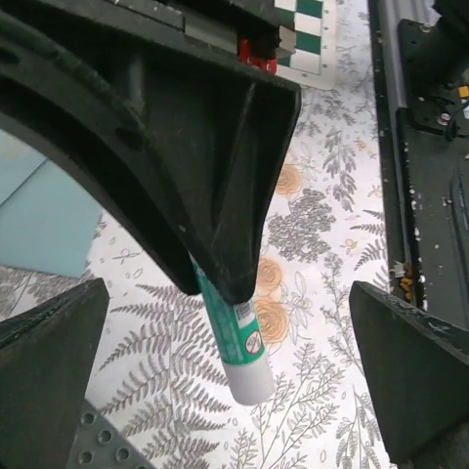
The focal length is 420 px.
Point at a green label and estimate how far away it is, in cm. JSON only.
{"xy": [235, 327], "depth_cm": 16.5}
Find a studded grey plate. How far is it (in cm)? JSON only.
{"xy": [103, 449], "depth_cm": 26.8}
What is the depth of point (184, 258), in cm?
16.6
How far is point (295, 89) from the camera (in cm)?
13.8
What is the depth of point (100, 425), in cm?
27.5
